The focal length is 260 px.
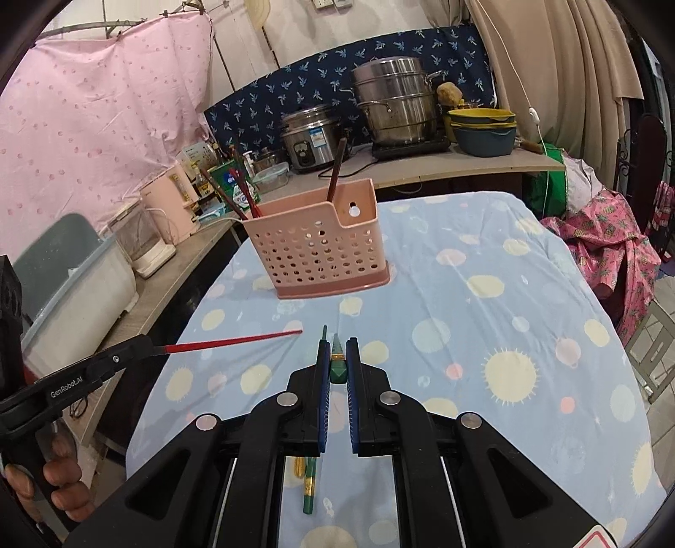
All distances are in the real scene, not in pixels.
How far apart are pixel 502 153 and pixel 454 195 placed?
326mm

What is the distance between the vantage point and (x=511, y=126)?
558 millimetres

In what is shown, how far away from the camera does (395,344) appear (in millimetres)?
297

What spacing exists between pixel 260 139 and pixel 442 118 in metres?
0.907

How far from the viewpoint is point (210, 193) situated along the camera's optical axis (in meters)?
1.008

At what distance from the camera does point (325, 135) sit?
0.887 metres

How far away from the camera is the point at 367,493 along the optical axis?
0.176 metres

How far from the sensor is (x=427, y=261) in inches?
15.48

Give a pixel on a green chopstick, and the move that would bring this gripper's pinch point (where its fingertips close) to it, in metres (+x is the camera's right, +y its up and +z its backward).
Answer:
(337, 364), offset (-0.002, 0.001, 0.018)

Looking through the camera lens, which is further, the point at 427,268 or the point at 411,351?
the point at 427,268

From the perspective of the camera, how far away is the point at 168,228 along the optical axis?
2.317ft

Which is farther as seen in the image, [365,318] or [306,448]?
[365,318]

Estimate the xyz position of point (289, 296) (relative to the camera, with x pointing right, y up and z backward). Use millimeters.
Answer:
(-81, -20, -417)

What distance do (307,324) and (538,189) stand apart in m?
0.903

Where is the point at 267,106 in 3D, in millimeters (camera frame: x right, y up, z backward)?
(-354, 873, -1043)

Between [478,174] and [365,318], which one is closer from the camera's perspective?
[365,318]

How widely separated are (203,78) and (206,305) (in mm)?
1305

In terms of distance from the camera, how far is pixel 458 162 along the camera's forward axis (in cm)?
67.0
